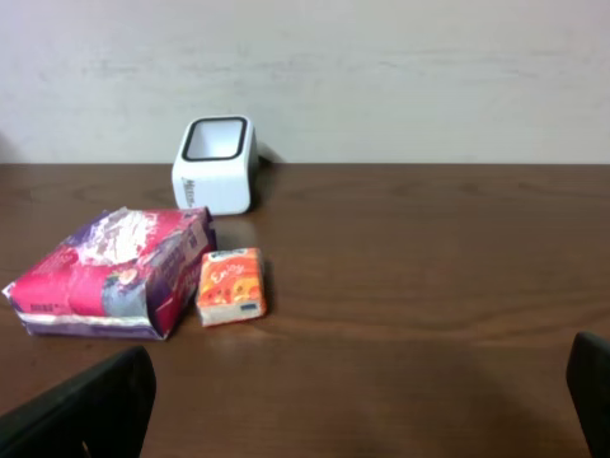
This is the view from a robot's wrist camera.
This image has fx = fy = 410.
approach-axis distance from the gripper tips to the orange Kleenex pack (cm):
20
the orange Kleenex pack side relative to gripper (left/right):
left
